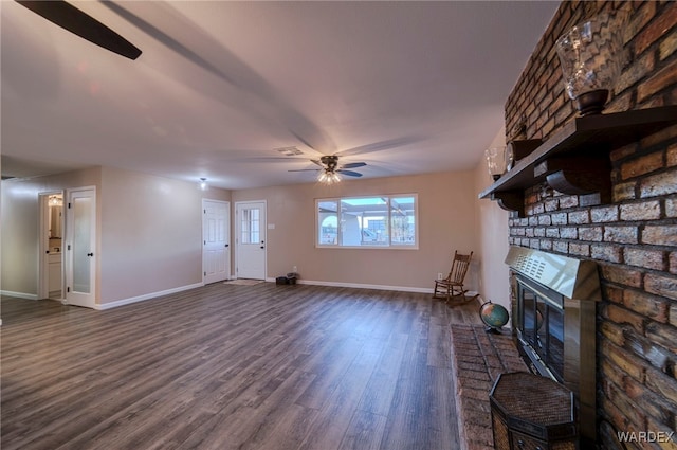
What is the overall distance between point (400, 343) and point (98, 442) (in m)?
2.61

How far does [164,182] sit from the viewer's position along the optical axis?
18.5 ft

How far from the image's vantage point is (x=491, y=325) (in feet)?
8.00

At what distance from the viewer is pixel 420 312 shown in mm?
4242

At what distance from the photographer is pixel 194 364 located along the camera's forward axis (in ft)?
8.79

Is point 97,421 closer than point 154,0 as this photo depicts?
No

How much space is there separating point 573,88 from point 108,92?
115 inches

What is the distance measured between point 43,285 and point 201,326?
4364mm

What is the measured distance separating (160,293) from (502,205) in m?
6.07

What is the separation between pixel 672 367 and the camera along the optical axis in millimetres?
797

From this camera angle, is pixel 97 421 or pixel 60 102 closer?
pixel 97 421

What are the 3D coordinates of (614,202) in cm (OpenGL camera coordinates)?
(105, 8, -104)

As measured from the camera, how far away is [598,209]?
1135 mm

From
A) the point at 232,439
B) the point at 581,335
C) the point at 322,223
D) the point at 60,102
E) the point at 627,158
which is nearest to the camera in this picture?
the point at 627,158

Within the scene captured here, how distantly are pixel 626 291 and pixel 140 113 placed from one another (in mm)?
3470

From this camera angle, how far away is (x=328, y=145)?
11.4 ft

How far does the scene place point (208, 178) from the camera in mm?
5680

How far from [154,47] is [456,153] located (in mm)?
3672

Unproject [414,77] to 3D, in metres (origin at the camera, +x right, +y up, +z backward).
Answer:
(0.56, 1.08, -2.01)

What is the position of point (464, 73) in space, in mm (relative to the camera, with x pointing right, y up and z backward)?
(911, 1090, -1975)

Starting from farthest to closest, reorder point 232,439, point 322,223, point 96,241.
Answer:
point 322,223 > point 96,241 > point 232,439

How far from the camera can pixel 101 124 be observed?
2.78 m
